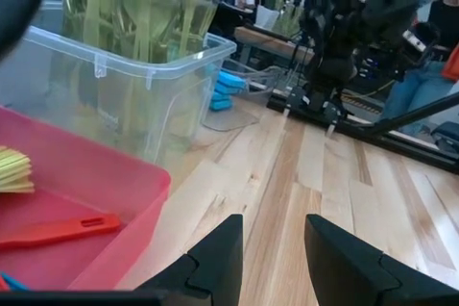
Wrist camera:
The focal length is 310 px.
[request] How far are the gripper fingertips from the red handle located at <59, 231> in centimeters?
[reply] The fingertips are 23.1 cm from the red handle located at <59, 231>.
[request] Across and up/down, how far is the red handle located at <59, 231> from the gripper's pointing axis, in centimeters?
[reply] The alignment correction needed for the red handle located at <59, 231> in the gripper frame is 17.1 cm to the left and 7.8 cm down.
